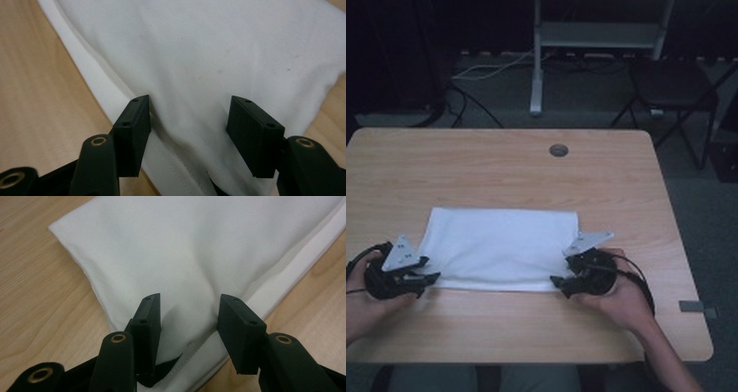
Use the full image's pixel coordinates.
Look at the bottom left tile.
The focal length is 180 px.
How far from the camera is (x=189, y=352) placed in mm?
91

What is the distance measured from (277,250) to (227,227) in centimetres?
4.1

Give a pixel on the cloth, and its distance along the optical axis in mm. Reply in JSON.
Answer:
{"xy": [196, 257], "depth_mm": 126}

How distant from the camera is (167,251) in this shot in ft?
0.45

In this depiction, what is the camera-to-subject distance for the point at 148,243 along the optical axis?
14.5 centimetres

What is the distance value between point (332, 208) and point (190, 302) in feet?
0.39

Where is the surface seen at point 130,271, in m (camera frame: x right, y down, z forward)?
(-0.032, -0.017, 0.132)

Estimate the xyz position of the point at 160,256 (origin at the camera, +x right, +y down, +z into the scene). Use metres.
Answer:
(-0.010, -0.029, 0.135)

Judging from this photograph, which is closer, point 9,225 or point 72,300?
point 72,300

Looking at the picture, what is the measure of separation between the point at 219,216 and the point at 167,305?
0.09 m

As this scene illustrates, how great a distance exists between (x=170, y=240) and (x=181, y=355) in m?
0.09

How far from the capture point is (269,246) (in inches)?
4.83

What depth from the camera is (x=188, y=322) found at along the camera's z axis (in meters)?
0.10

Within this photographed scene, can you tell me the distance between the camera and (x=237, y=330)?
0.242ft

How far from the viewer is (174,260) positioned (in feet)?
0.42

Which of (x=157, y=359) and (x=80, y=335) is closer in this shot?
(x=157, y=359)

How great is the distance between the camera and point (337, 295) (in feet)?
0.35

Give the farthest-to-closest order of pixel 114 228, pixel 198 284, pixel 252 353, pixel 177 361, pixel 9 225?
pixel 9 225 > pixel 114 228 > pixel 198 284 > pixel 177 361 > pixel 252 353
